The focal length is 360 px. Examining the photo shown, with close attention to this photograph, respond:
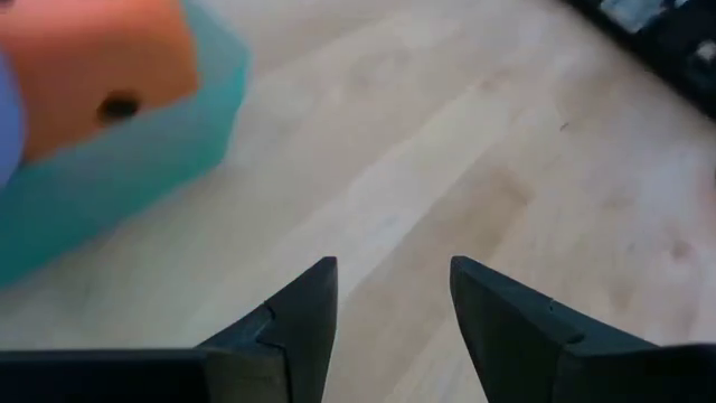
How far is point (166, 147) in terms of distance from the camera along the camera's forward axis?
0.162 m

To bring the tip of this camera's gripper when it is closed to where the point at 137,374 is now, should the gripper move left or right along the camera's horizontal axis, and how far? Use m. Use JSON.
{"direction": "left", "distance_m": 0.032}

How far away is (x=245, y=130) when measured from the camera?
22.1 cm

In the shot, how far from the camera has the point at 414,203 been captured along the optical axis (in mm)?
231

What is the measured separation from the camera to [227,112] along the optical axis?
0.574 feet

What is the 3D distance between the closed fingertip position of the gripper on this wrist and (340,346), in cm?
8.8

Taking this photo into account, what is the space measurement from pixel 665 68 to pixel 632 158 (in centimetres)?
16.5

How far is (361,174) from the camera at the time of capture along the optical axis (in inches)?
9.05

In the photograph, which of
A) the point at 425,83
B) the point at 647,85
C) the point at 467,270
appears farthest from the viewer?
the point at 647,85

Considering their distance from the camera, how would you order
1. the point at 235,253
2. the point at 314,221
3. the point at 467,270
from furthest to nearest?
1. the point at 314,221
2. the point at 235,253
3. the point at 467,270

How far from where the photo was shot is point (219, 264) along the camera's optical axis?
0.180 metres

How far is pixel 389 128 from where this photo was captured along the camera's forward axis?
255 mm

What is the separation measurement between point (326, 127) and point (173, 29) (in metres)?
0.110

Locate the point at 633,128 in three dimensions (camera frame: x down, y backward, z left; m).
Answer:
(-0.074, -0.346, -0.263)

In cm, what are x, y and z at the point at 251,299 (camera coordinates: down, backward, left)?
(4.6, -17.7, 5.4)

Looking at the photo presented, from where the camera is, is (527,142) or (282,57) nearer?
(282,57)

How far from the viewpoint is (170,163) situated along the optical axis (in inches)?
6.83

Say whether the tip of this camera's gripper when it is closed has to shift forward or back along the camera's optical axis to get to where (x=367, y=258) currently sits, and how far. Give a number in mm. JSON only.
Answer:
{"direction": "forward", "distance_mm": 95}

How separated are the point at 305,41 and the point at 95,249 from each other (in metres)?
0.194

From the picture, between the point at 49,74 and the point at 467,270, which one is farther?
the point at 49,74

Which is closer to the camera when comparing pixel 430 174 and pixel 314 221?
pixel 314 221

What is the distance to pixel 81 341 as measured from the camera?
150mm

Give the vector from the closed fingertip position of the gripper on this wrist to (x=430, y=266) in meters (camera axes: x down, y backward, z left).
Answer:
(0.017, -0.104, -0.031)

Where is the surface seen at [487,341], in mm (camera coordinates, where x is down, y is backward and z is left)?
(31, -82, -29)

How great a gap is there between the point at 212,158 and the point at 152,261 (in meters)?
0.061

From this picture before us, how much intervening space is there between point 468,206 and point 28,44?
0.225 m

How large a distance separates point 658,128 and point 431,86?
253 millimetres
